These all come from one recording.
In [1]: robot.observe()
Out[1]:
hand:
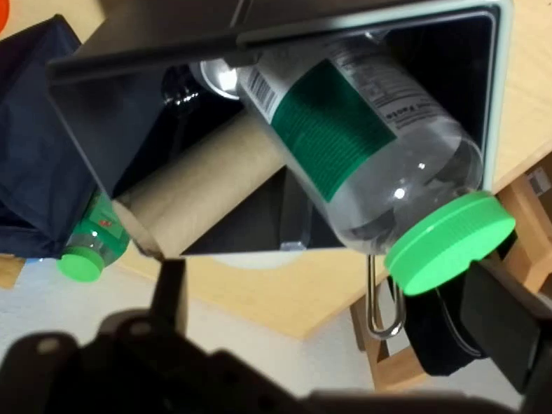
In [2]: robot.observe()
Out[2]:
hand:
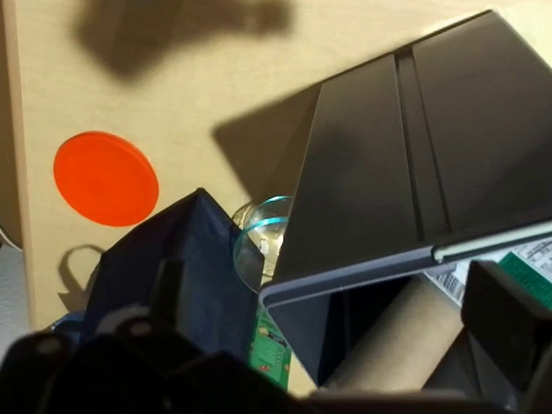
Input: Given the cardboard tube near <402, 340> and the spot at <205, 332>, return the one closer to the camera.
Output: the cardboard tube near <402, 340>
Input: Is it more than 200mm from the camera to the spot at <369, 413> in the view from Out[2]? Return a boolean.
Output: false
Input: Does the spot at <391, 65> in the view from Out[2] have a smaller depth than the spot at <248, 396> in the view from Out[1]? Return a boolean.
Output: false
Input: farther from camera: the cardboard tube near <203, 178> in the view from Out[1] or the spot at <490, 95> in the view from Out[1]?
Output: the cardboard tube near <203, 178> in the view from Out[1]
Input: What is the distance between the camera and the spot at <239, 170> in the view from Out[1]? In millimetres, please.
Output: 328mm
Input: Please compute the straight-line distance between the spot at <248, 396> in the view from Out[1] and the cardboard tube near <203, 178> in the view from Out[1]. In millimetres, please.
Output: 239mm
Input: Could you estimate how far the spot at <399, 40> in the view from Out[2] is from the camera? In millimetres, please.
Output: 574mm
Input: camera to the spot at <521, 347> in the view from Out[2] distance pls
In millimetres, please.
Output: 134mm
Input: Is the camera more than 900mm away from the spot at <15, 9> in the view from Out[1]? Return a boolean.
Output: false
